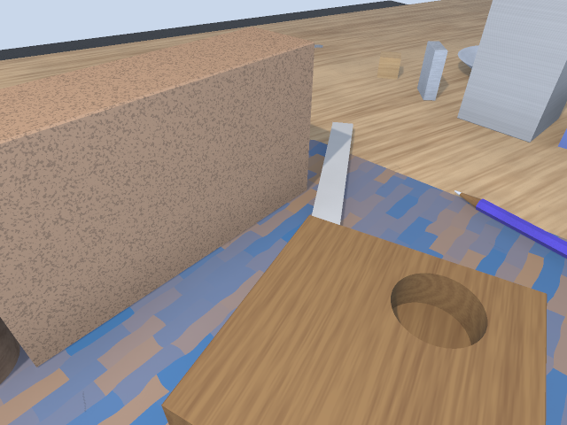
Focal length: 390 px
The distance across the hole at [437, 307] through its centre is 36 millimetres.
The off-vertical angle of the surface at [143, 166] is 0 degrees.
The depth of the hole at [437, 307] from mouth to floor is 19 millimetres.
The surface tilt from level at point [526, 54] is 90 degrees.
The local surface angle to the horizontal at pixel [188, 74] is 0 degrees.
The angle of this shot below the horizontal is 38 degrees.
